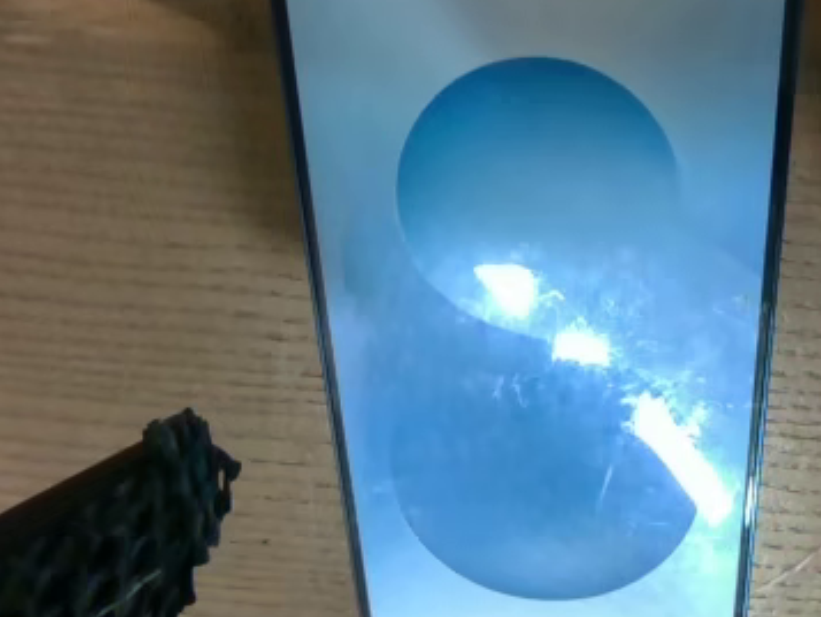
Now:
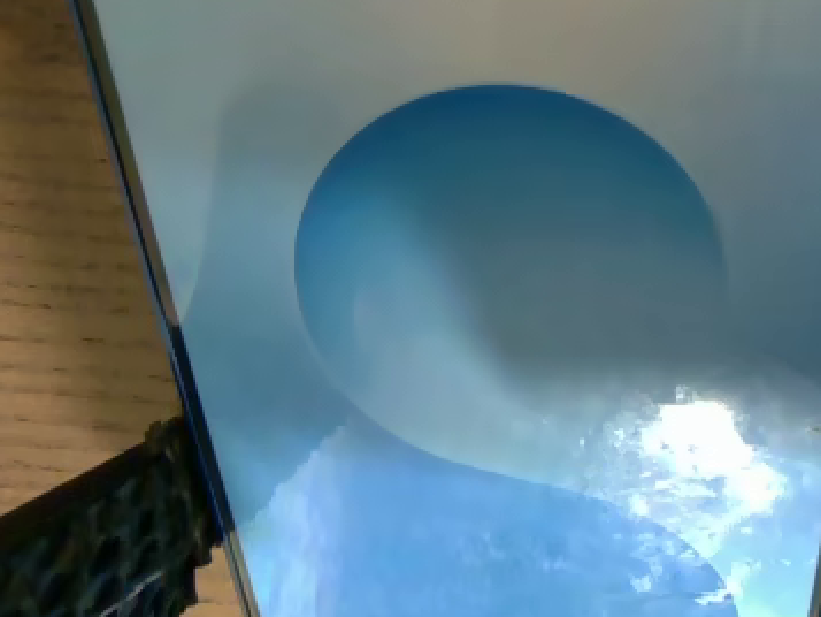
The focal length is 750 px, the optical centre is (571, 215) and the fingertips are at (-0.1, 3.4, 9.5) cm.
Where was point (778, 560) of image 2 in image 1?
[724, 404]
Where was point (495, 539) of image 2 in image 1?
[520, 387]
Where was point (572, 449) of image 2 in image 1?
[578, 315]
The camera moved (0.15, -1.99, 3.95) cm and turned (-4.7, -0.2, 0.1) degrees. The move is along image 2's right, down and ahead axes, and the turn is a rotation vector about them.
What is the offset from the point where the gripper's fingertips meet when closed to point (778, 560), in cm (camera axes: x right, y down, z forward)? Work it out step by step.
In image 1: (724, 404)
Lens distortion: small
With the camera's turn undone = (724, 404) rotated by (4.7, 0.2, -0.1) degrees = (724, 340)
Disparity in y = 340 − 560 = -220 px
Pixels from centre = 340 − 215 = 125 px
Depth = (focal length × move down − pixels from centre × move ahead) / disparity = (750 × (-1.99) − 125 × 3.95) / (-220) = (-1492.5 − 493.75) / (-220) = -1986.25 / (-220) = 9.0 cm
Right of the camera = (x − centre x) × depth / focal length = (778 − 571) × 9.0 / 750 = 2.5 cm
Down from the camera = (y − centre y) × depth / focal length = (560 − 215) × 9.0 / 750 = 4.1 cm
Offset = (right, down, depth) − fingertips = (2.5, 4.1, 9.0) − (-0.1, 3.4, 9.5) = (2.6, 0.7, -0.5) cm
If I closed now, would that point be between the fingertips? maybe
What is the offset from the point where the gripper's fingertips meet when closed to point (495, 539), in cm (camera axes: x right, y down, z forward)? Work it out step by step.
In image 1: (520, 387)
Lens distortion: small
With the camera's turn undone = (520, 387) rotated by (4.7, 0.2, -0.1) degrees = (524, 323)
Disparity in y = 323 − 539 = -216 px
Pixels from centre = 323 − 215 = 108 px
Depth = (focal length × move down − pixels from centre × move ahead) / disparity = (750 × (-1.99) − 108 × 3.95) / (-216) = (-1492.5 − 426.6) / (-216) = -1919.1 / (-216) = 8.9 cm
Right of the camera = (x − centre x) × depth / focal length = (495 − 571) × 8.9 / 750 = -0.9 cm
Down from the camera = (y − centre y) × depth / focal length = (539 − 215) × 8.9 / 750 = 3.8 cm
Offset = (right, down, depth) − fingertips = (-0.9, 3.8, 8.9) − (-0.1, 3.4, 9.5) = (-0.8, 0.4, -0.6) cm
If I closed now, would that point be between the fingertips? yes
